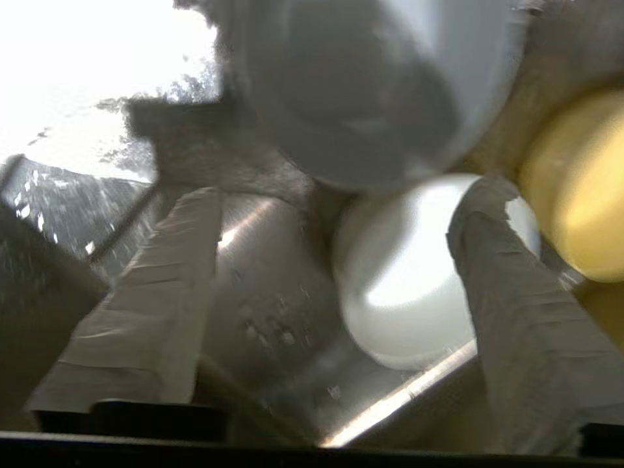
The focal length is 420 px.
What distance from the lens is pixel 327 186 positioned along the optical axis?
0.820 ft

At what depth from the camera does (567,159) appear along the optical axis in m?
0.258

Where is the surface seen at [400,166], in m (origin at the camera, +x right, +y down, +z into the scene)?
(0.050, -0.039, 0.242)

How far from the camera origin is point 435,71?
231mm

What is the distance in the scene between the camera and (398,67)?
228 mm

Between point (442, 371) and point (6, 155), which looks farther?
point (442, 371)

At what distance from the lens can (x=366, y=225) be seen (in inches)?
10.11

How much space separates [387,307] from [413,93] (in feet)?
0.459

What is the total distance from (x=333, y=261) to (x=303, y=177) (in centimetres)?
6.1

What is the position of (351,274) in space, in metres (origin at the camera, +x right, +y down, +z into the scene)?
(0.025, 0.026, 0.267)

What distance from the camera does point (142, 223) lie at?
0.753ft

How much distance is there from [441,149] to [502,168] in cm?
6.0

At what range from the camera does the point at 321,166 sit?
0.751 feet

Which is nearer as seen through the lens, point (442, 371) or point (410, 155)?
point (410, 155)

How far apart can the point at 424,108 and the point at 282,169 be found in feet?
0.285

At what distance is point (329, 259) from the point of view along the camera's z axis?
273 mm
